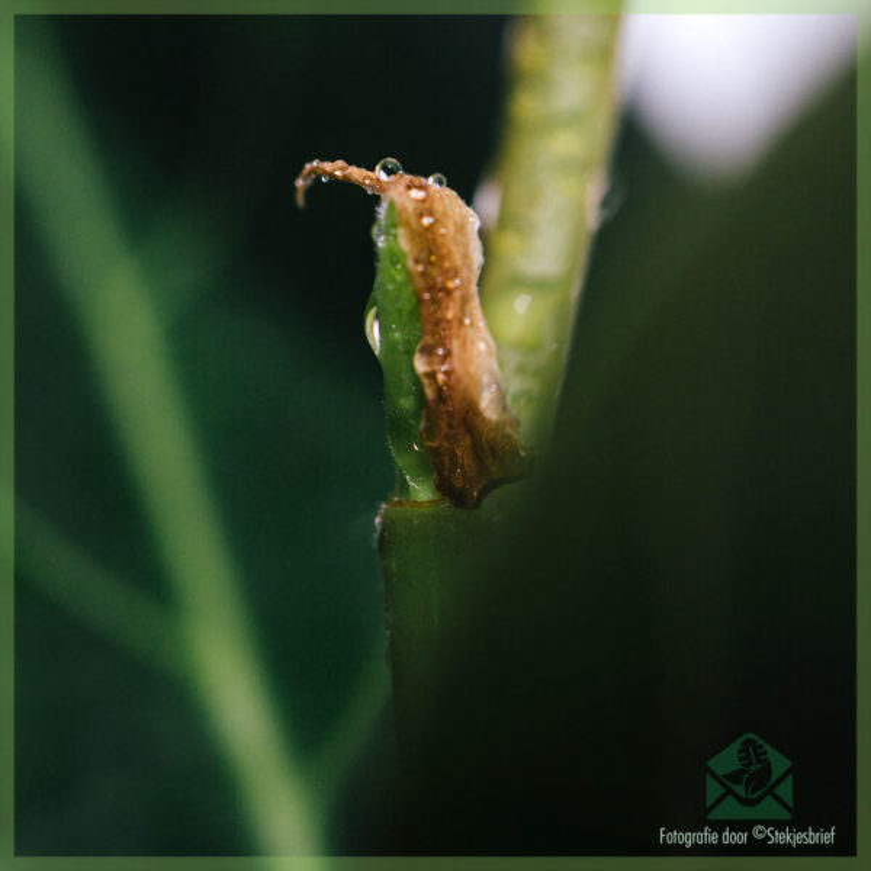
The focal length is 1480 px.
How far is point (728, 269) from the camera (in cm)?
10.0
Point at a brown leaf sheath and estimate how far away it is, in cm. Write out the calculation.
Pixel: (447, 331)
Edge pixels: (401, 172), (491, 485)
Apparent size = √((491 - 401)² + (485 - 172)²) = 326 px
Real size ≈ 2.0 cm
Depth = focal length · real size / apparent size = 1480 · 2.0 / 326 = 9.1 cm
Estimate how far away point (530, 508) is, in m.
0.09
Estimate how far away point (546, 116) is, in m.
0.10
